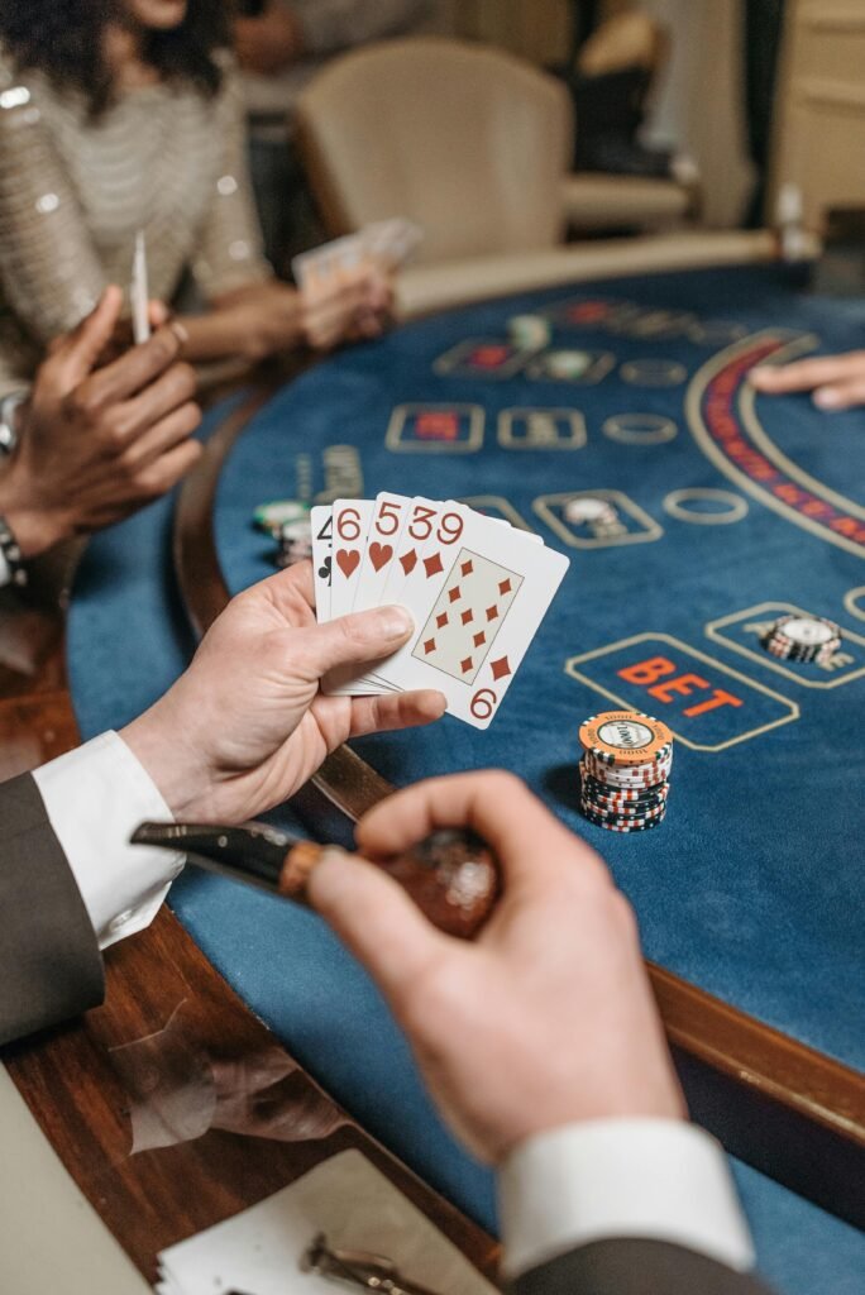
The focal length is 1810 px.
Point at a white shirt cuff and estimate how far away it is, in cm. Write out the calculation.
Pixel: (620, 1191)
Edge pixels: (498, 1191), (735, 1191)
Size in the image = 735 − 498 = 237 px
Real size ≈ 8.0 cm
Depth = focal length × real size ÷ size in the image = 1810 × 8.0 ÷ 237 = 61.1 cm
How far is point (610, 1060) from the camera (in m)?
0.622
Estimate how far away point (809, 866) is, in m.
0.840
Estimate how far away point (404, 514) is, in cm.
86.2
